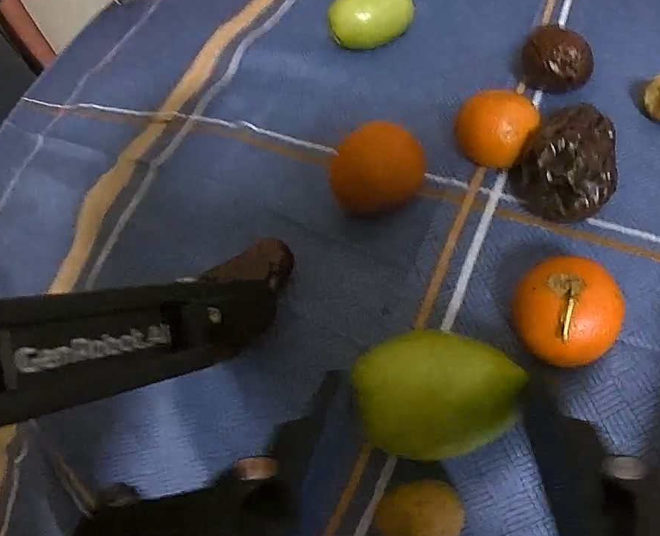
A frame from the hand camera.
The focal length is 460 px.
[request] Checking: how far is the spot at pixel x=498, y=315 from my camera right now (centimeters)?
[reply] 15.3 cm.
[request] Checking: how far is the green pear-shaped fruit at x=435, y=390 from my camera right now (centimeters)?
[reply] 11.7 cm.
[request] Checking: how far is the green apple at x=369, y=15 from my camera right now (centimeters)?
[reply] 22.7 cm.
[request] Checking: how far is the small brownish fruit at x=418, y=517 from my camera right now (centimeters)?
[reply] 11.7 cm.
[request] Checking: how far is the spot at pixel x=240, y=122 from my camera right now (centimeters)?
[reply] 25.7 cm.
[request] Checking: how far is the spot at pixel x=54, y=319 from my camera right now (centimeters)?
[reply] 9.6 cm.
